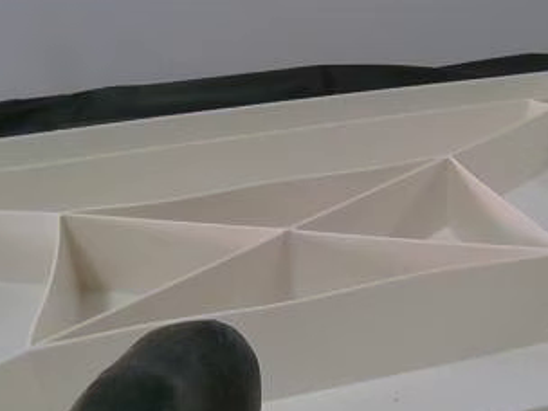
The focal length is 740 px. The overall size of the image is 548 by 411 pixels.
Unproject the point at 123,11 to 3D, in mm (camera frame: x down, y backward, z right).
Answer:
(-154, -623, -119)

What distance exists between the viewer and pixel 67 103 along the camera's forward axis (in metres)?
0.598

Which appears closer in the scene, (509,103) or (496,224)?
(496,224)

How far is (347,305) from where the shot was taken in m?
0.226

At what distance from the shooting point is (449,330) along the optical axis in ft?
0.752

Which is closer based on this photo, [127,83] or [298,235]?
[298,235]

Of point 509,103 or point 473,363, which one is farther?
point 509,103

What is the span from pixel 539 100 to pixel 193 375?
13.74 inches

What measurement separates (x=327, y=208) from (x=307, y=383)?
10.6 cm

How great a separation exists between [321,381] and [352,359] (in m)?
0.012

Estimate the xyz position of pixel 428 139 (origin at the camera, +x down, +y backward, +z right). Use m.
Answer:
(-0.033, -0.369, 0.078)

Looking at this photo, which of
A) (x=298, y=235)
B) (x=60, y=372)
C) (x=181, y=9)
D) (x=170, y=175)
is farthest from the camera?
(x=181, y=9)

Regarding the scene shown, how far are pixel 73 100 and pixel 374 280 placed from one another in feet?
1.364

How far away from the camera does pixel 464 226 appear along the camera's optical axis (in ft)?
0.983

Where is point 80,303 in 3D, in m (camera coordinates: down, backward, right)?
(0.036, -0.271, -0.070)

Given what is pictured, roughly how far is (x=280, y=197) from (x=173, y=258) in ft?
0.178

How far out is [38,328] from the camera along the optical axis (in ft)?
0.731

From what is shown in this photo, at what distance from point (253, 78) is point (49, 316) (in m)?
0.383

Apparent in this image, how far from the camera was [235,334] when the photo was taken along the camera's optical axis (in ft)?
0.332

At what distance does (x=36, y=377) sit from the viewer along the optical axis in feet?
0.679

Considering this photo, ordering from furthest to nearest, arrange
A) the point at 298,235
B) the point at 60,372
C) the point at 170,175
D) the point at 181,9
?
1. the point at 181,9
2. the point at 170,175
3. the point at 298,235
4. the point at 60,372

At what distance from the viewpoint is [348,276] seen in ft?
0.837

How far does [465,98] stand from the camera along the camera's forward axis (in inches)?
15.91
